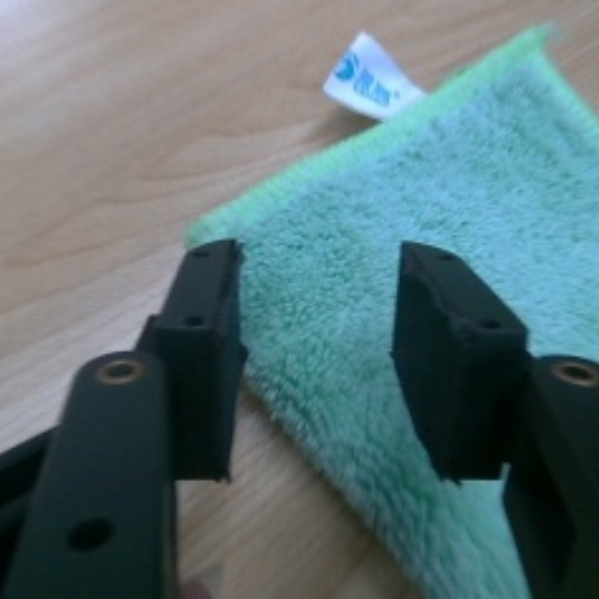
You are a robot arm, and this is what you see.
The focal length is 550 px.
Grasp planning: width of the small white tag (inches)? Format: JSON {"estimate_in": 0.8}
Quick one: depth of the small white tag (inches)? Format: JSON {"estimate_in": 5.8}
